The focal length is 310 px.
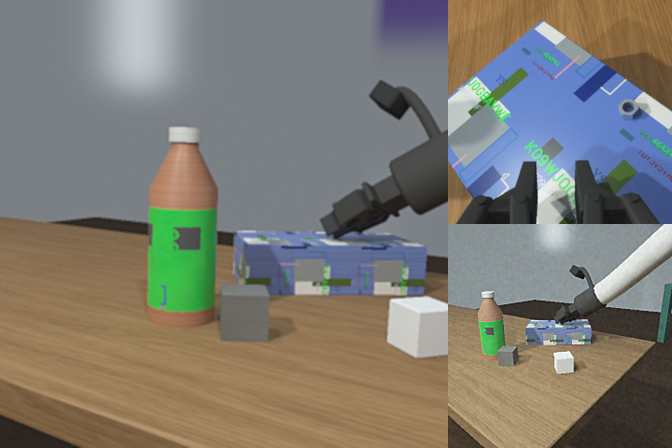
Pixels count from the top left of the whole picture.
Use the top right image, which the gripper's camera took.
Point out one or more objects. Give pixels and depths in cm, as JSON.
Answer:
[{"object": "box", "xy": [639, 155], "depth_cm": 16.1}, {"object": "nut", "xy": [628, 103], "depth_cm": 17.4}]

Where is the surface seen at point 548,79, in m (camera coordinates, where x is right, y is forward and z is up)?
(-0.007, 0.199, 0.021)

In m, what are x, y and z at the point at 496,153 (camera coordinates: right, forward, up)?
(-0.037, 0.182, -0.024)

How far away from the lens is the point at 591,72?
0.194m

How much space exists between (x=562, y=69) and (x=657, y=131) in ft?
0.238

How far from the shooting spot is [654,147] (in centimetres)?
16.1

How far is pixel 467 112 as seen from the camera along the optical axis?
0.663ft

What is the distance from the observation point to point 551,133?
7.09 inches

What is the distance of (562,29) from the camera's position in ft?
0.976

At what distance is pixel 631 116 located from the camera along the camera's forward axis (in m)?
0.169

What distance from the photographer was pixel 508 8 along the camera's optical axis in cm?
33.2

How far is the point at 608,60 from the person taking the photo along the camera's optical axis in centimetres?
26.7
